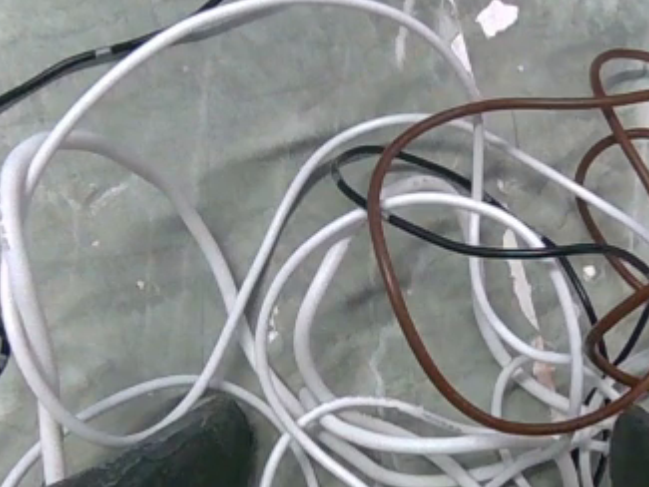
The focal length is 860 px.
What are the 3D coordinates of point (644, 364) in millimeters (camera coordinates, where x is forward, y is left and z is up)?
(166, -64, -24)

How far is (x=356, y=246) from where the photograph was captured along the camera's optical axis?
0.16 meters

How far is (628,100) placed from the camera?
0.17 meters

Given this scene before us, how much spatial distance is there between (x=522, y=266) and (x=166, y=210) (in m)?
0.07

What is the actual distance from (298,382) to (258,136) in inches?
1.77

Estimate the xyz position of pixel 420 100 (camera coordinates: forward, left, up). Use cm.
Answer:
(16.7, -1.9, 2.7)

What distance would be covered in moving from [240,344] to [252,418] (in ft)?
0.04

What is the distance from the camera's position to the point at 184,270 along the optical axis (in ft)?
0.52

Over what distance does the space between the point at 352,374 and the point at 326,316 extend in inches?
0.46

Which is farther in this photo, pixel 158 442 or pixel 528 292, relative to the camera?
pixel 528 292

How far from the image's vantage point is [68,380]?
15.2 cm

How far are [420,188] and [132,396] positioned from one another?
0.209 ft

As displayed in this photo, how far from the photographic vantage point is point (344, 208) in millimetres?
162

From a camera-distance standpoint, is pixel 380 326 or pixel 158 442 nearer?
pixel 158 442

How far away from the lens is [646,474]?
0.367 ft

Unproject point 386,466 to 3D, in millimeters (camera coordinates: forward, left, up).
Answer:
(158, -12, -41)

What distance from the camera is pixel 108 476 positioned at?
0.351 ft

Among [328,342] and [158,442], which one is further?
[328,342]

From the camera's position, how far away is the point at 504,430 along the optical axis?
5.84 inches

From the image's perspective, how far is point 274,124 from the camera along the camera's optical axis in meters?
0.16
